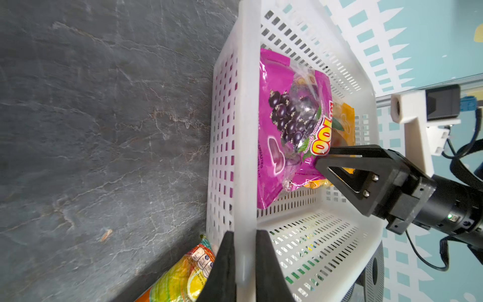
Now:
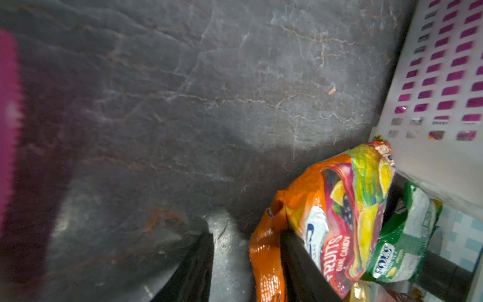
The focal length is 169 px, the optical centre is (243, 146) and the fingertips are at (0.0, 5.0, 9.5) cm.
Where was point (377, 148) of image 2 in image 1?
[193, 255]
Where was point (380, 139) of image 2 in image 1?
[201, 241]
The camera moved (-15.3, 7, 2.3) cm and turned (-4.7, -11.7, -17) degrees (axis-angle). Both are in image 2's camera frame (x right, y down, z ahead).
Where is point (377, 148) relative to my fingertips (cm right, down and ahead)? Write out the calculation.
Match in image 1: (193, 255)
Lens distortion: small
With the camera's turn undone = (193, 255) rotated by (4.7, 11.7, 17) degrees = (205, 219)
Parallax in x = 205 - 377 = -172 px
Pixels from centre = 205 - 243 = -38 px
Depth = (focal length · move right - pixels from centre · move ahead) / parallax = (169 · (-15.3) - (-38) · 2.3) / (-172) = (-2585.7 - (-87.4)) / (-172) = -2498.3 / (-172) = 14.5 cm
Right of the camera = (x - centre x) · depth / focal length = (377 - 243) · 14.5 / 169 = 11.5 cm
Down from the camera = (y - centre y) · depth / focal length = (148 - 146) · 14.5 / 169 = 0.2 cm
Offset = (right, down, depth) - fingertips = (11.5, 0.2, 14.5) - (0.0, 5.0, 9.5) = (11.5, -4.8, 5.0) cm
If I closed now, would that point be between the fingertips? no
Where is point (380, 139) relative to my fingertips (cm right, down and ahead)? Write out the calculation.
Match in image 1: (201, 241)
Lens distortion: small
With the camera's turn undone = (201, 241) rotated by (4.7, 11.7, 17) degrees = (215, 210)
Parallax in x = 215 - 380 = -165 px
Pixels from centre = 215 - 243 = -28 px
Depth = (focal length · move right - pixels from centre · move ahead) / parallax = (169 · (-15.3) - (-28) · 2.3) / (-165) = (-2585.7 - (-64.4)) / (-165) = -2521.3 / (-165) = 15.3 cm
Right of the camera = (x - centre x) · depth / focal length = (380 - 243) · 15.3 / 169 = 12.4 cm
Down from the camera = (y - centre y) · depth / focal length = (139 - 146) · 15.3 / 169 = -0.6 cm
Offset = (right, down, depth) - fingertips = (12.4, -0.6, 15.3) - (0.0, 5.0, 9.5) = (12.4, -5.6, 5.8) cm
If I closed now, would that point be between the fingertips? no
